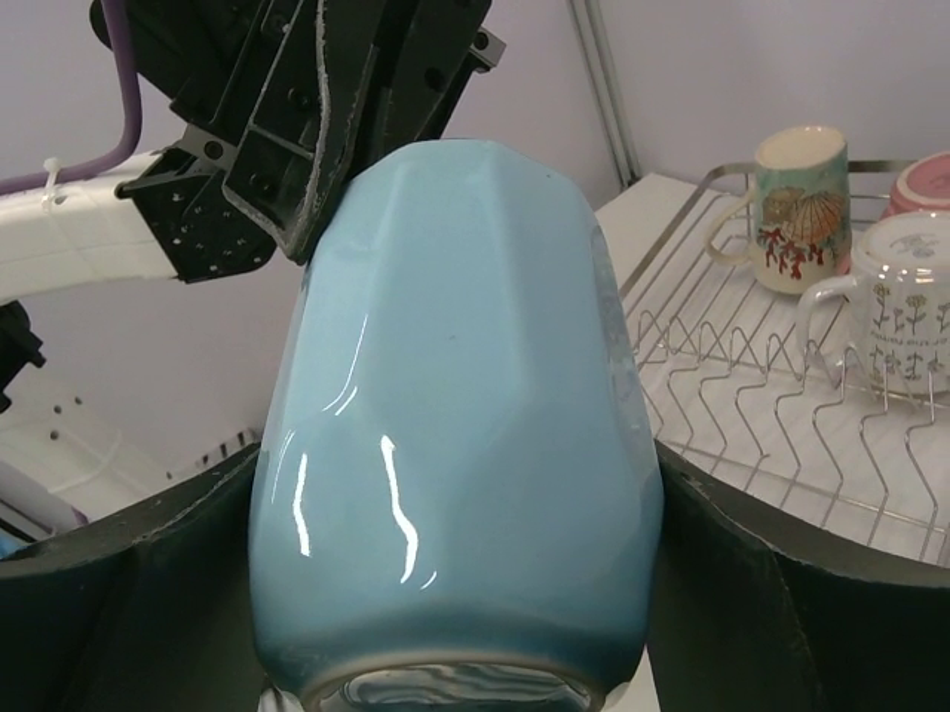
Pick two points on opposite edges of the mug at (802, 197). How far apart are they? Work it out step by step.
Real span ≈ 15.3 cm
Edges: (755, 277), (842, 133)
Span in the image = √((842 − 755)² + (277 − 133)²) = 168 px
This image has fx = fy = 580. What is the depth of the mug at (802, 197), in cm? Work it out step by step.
Distance from the camera = focal length × real span / span in the image = 580 × 15.3 / 168 = 52.8 cm
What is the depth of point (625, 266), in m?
0.778
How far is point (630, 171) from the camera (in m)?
0.961
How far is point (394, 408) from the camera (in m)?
0.088
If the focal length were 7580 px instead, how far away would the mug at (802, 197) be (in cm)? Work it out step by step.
Distance from the camera = focal length × real span / span in the image = 7580 × 15.3 / 168 = 690.3 cm
